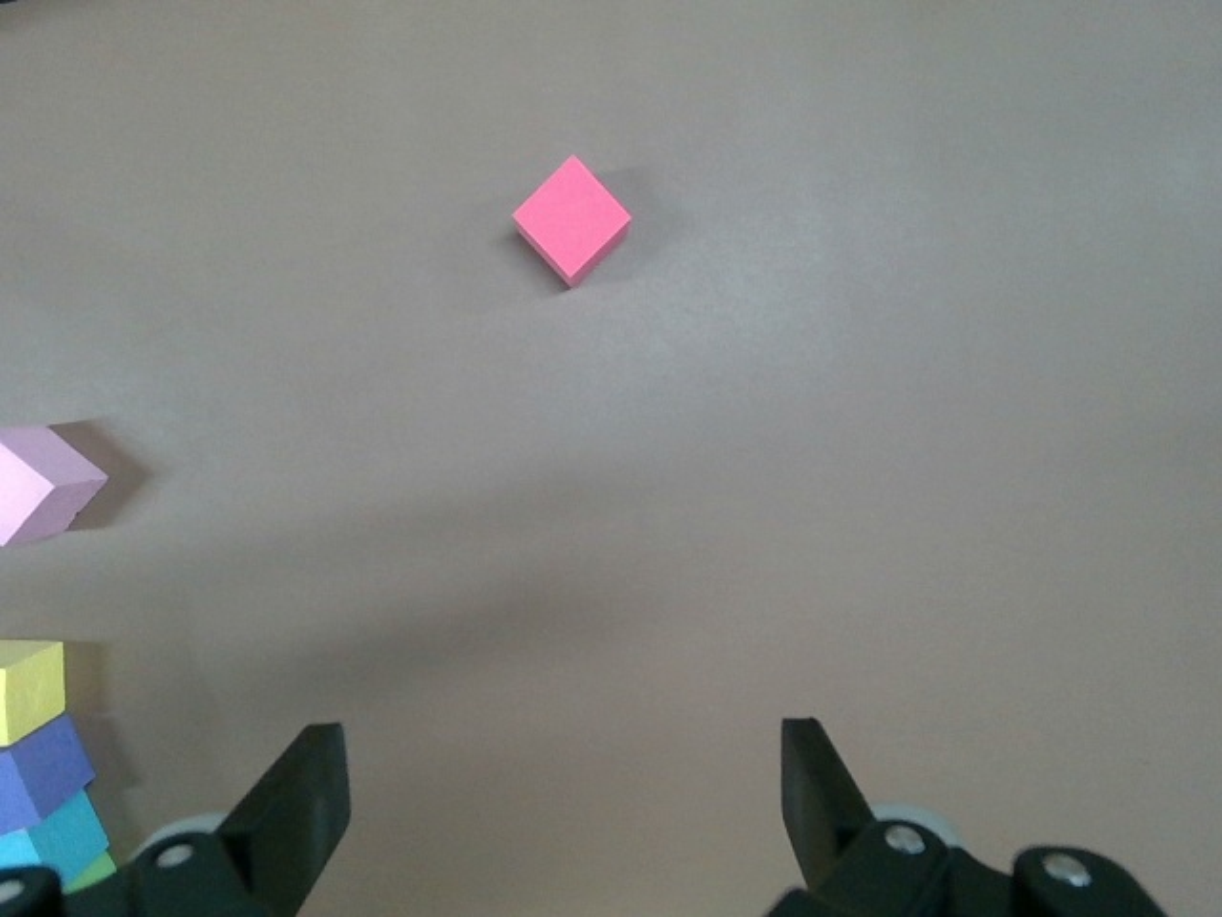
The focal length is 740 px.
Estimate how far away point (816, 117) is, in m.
0.56
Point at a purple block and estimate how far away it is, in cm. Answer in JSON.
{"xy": [44, 768], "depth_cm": 55.7}
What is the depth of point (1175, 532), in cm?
59.9
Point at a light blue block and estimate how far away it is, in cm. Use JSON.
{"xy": [69, 839], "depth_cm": 57.1}
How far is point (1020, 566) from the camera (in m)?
0.60
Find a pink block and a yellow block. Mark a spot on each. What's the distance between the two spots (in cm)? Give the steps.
Pink block: pixel (569, 220), depth ≈ 51.1 cm
Yellow block: pixel (31, 663), depth ≈ 56.0 cm
Offset across the image ≈ 52.5 cm
Depth offset = 56.0 - 51.1 = 4.9 cm
Total distance = √(offset across the image² + depth offset²) = √(52.5² + 4.9²) = 52.7 cm
